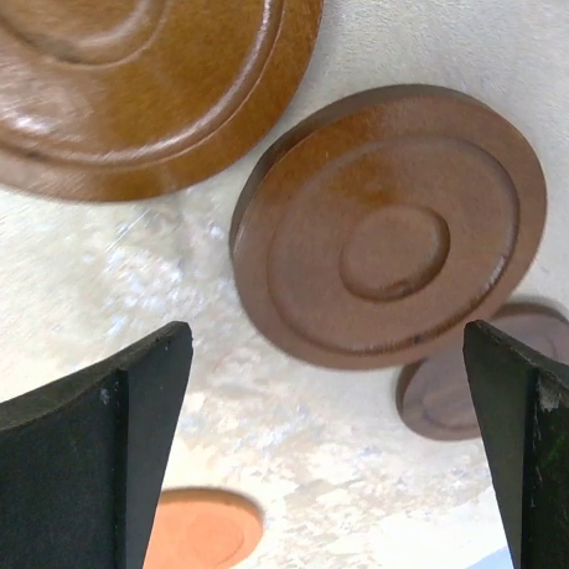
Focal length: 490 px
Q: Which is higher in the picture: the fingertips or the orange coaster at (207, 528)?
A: The fingertips.
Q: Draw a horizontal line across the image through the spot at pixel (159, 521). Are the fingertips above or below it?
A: Above.
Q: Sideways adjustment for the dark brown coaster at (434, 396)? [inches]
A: 1.9 inches to the right.
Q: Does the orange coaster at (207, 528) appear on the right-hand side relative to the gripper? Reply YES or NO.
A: NO.
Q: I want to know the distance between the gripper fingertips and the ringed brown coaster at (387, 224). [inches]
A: 1.6 inches.
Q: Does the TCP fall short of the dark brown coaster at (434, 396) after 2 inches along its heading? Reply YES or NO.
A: NO.
